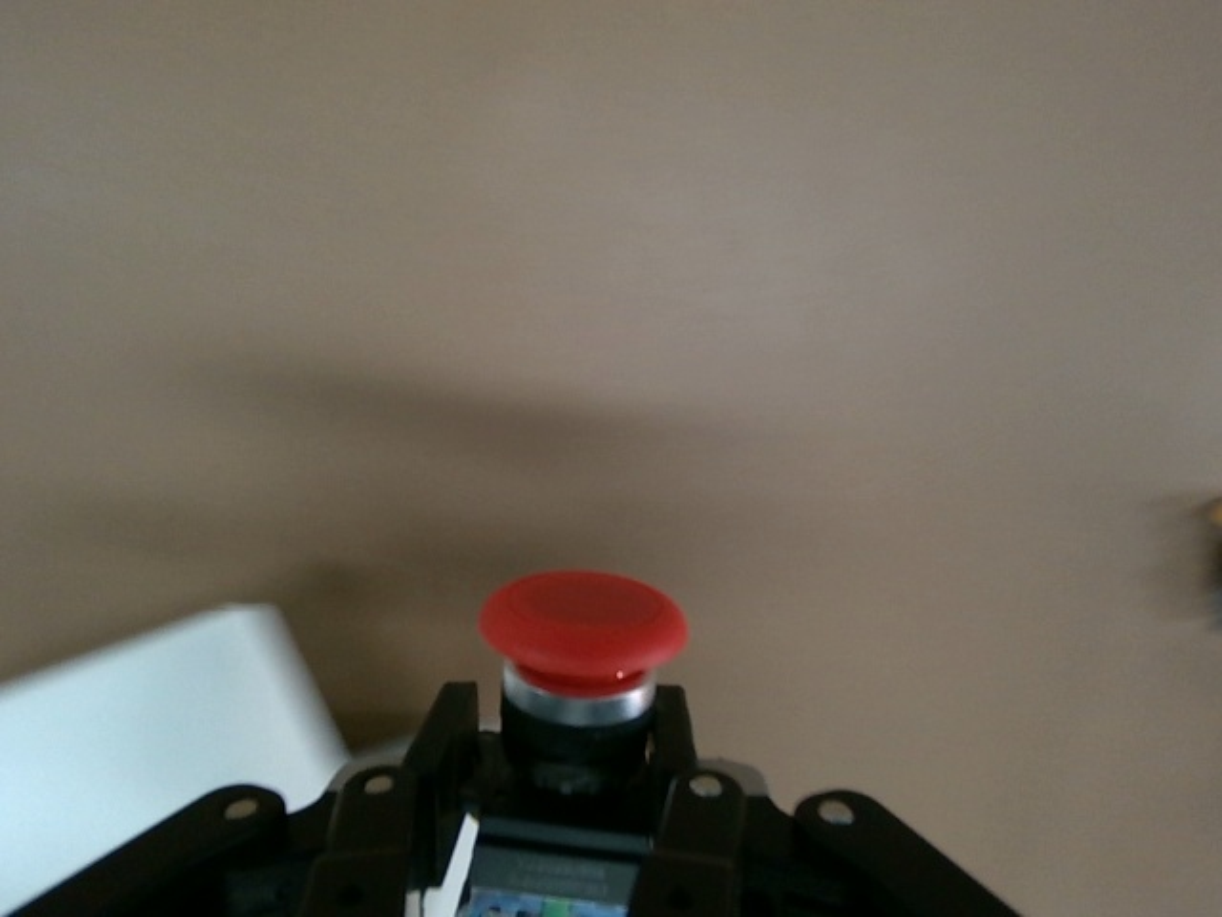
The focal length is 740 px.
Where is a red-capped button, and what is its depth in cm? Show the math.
Pixel: (583, 631)
Edges: (484, 634), (686, 634)
Size in pixels = 686 - 484 = 202 px
True size ~ 3.9 cm
Depth = focal length * true size / size in pixels = 740 * 3.9 / 202 = 14.3 cm
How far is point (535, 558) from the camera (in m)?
0.440
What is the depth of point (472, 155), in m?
0.398
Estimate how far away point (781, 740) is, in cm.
46.0
